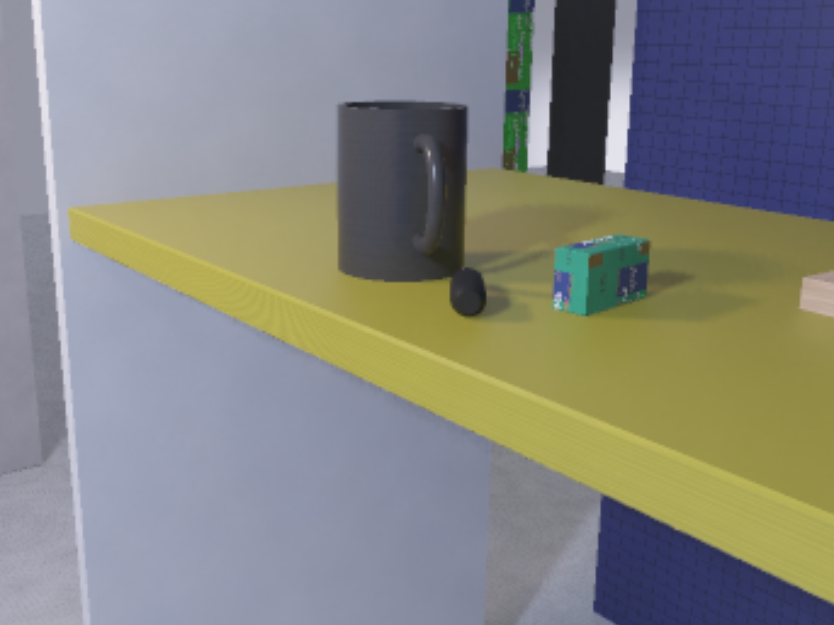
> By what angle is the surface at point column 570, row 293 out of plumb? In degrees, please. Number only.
0
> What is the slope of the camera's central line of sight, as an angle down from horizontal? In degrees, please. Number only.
16
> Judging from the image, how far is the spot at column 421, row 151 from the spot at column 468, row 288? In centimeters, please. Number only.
10.5
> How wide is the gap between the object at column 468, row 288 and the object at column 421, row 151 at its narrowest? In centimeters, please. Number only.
2.0
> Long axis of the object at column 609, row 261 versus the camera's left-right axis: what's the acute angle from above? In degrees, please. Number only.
45
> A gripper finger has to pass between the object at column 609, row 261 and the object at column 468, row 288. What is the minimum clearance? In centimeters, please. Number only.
3.7
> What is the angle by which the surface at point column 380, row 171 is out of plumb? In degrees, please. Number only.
0
